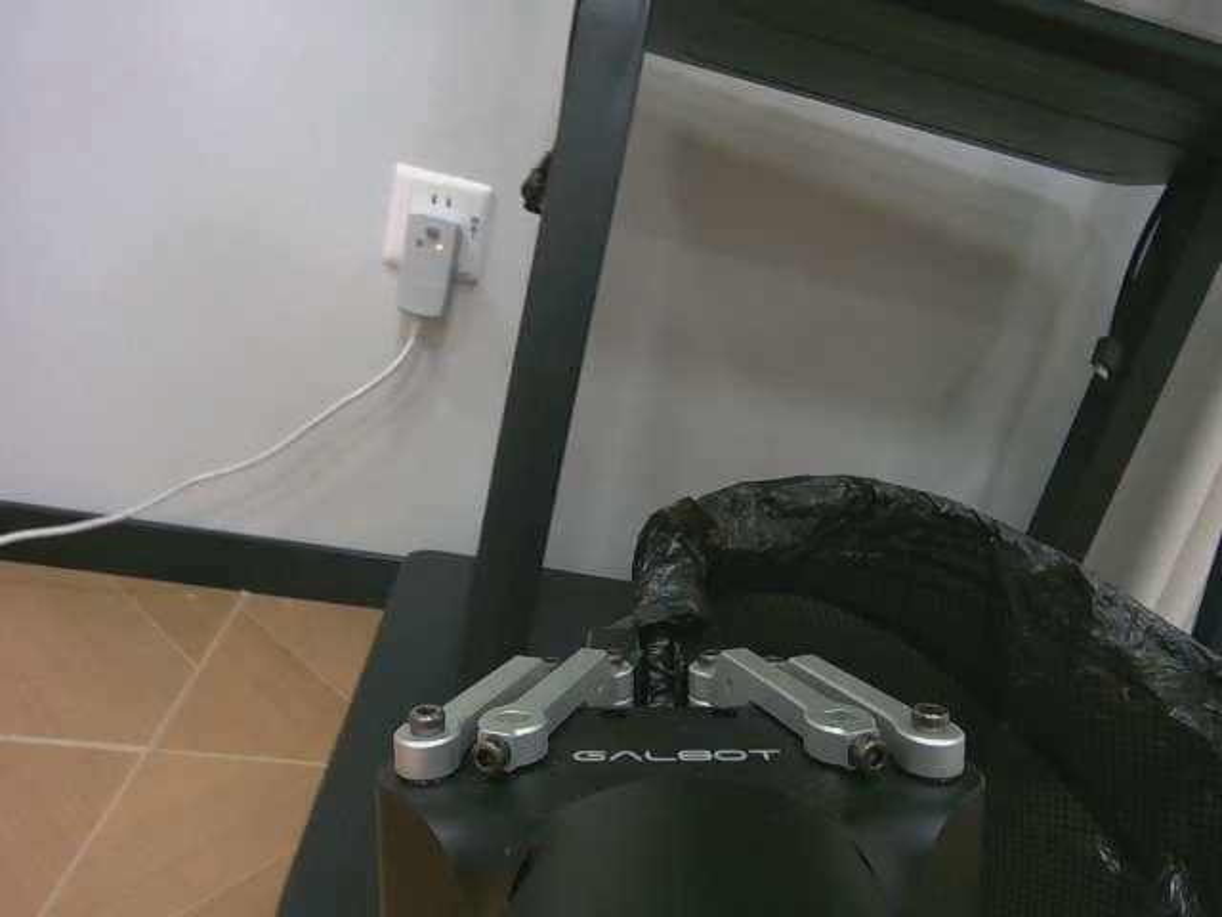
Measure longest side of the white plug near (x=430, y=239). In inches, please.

3.3 inches

